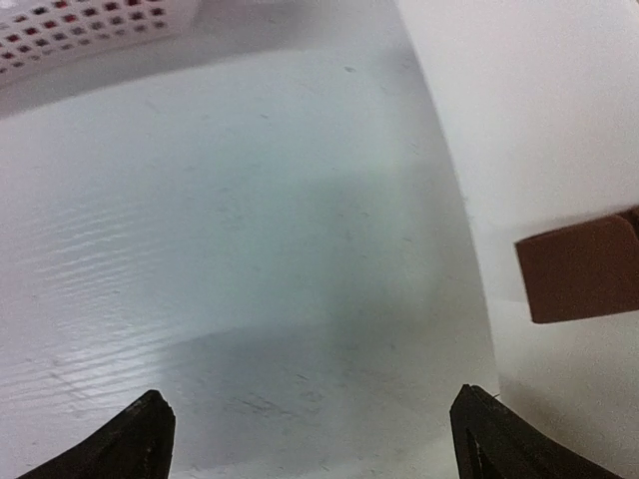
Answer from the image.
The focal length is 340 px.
Q: What is the true 3D distance from point column 182, row 106 to point column 160, row 400?
A: approx. 141 mm
Q: How far is point column 50, row 196 located from point column 204, row 29?
A: approx. 129 mm
Q: Need the farther of point column 160, row 400 and point column 50, row 196 from the camera.
A: point column 50, row 196
Q: From where this photo was taken, how far away is point column 204, row 29?
A: approx. 172 mm
Q: Quick check: how far is point column 82, row 121 from point column 195, row 464?
A: approx. 183 mm
Q: ok so point column 182, row 106 and point column 398, row 103, which one is further away from the camera in this shot
A: point column 398, row 103
